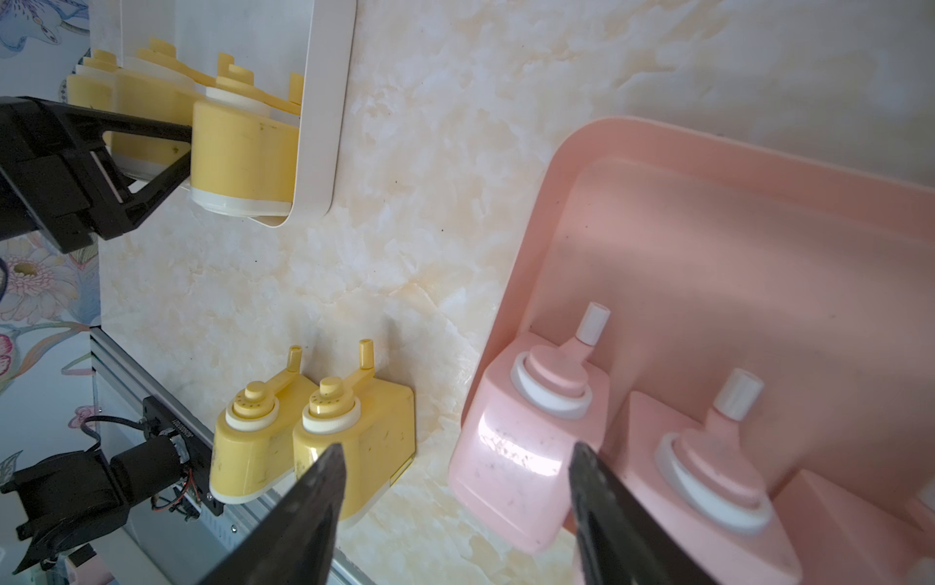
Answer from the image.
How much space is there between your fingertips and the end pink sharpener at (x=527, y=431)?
0.05 m
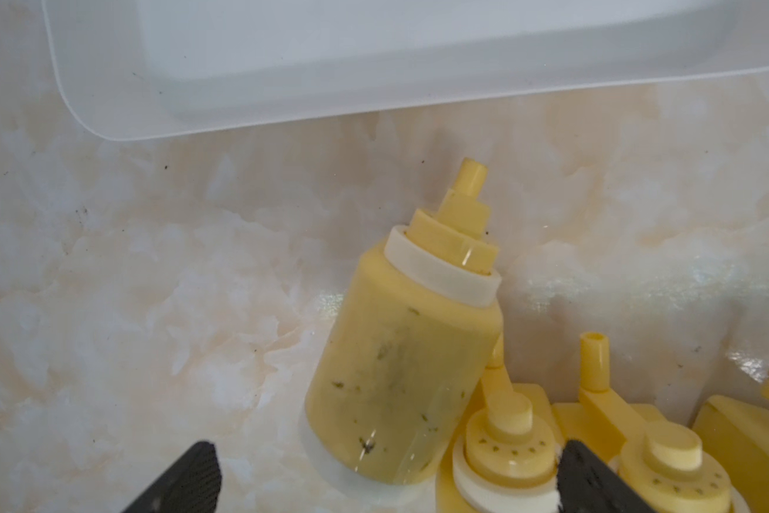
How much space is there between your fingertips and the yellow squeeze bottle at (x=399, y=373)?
0.02 m
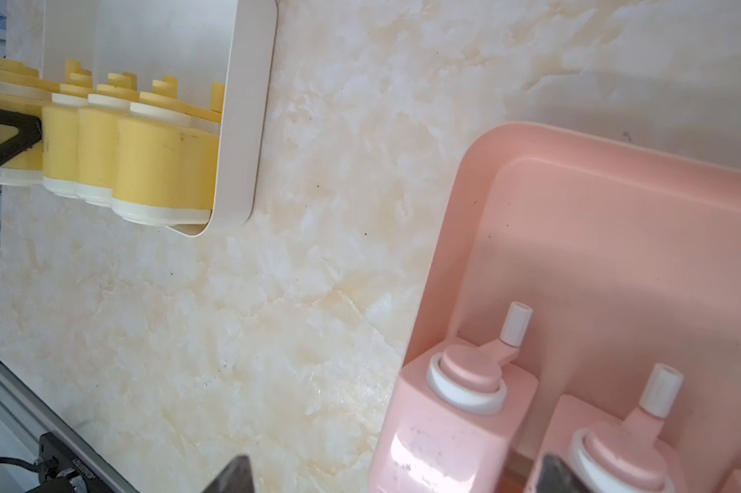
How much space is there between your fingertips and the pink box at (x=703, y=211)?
0.18 m
